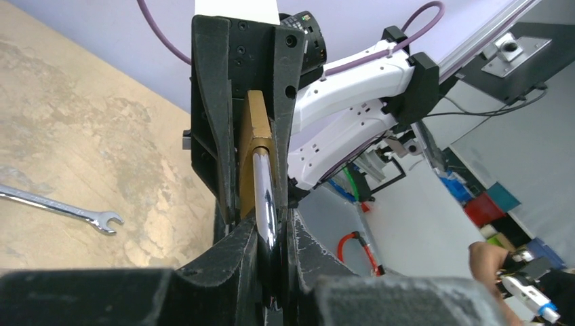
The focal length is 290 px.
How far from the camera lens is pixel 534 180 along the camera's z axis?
8.296 ft

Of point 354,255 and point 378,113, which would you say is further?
point 354,255

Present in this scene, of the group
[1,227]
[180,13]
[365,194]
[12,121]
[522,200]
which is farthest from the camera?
[522,200]

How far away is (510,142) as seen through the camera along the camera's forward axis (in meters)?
2.830

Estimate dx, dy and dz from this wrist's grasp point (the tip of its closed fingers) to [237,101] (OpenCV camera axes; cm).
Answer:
(-2.7, -6.5, 3.9)

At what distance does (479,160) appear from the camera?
2946mm

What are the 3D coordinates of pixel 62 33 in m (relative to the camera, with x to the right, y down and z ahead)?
(-0.471, -0.268, 0.594)

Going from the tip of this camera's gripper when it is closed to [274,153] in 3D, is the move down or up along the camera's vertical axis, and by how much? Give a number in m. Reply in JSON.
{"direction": "up", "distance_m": 0.030}

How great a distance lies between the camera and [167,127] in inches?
24.08

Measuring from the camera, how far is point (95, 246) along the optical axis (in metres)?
0.358

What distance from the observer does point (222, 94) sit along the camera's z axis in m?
0.175

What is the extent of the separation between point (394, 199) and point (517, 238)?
1.065 m

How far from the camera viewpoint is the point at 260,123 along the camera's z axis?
0.503 feet

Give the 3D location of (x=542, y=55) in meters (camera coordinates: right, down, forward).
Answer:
(0.559, -0.242, 0.646)

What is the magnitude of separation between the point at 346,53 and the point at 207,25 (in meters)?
0.585

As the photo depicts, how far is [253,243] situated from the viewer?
9.4cm

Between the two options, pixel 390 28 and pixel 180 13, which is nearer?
pixel 390 28

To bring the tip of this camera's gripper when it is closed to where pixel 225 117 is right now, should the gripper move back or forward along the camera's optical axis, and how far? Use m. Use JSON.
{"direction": "forward", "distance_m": 0.024}

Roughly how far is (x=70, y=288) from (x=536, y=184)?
327.7 centimetres

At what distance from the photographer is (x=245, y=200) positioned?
0.154m

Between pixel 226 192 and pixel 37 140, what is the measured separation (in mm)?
388

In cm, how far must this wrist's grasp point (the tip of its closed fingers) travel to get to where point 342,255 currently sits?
68.1

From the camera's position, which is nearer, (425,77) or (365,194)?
(425,77)

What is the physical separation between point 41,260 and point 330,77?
387 millimetres

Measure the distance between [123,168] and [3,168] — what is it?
0.460 ft

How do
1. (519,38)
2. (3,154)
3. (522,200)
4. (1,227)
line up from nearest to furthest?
(1,227), (3,154), (519,38), (522,200)

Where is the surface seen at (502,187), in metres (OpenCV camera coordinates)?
(1.874, 0.208, 2.567)
